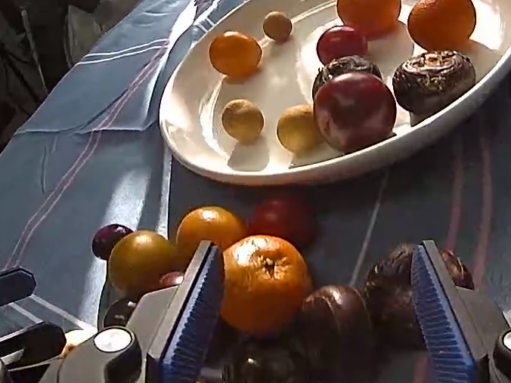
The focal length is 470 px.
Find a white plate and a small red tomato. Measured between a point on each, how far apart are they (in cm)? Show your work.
White plate: at (196, 95), depth ≈ 33.5 cm
Small red tomato: at (339, 41), depth ≈ 29.1 cm
Difference across the image ≈ 10.8 cm
Depth difference = 33.5 − 29.1 = 4.4 cm
Total distance = √(difference across the image² + depth difference²) = √(10.8² + 4.4²) = 11.7 cm
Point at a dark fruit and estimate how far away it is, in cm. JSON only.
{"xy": [336, 320], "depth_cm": 15.2}
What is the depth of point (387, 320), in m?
0.153
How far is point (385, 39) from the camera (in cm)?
31.6
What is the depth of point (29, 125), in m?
0.473
